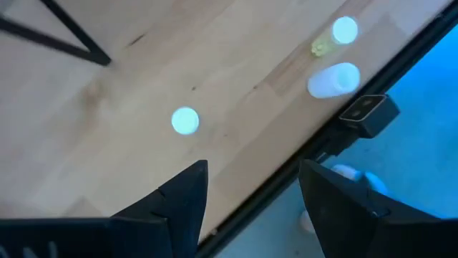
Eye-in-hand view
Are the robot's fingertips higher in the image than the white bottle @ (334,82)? No
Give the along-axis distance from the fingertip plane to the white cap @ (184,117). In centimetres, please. 12.0 centimetres
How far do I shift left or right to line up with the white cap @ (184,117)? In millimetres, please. Left: 56 millimetres
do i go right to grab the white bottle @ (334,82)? Yes
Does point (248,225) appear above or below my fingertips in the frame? Below
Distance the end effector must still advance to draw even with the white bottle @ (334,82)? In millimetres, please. 144 millimetres
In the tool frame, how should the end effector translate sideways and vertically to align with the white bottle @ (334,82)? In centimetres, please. Right: 9.5 centimetres, up: 2.2 centimetres
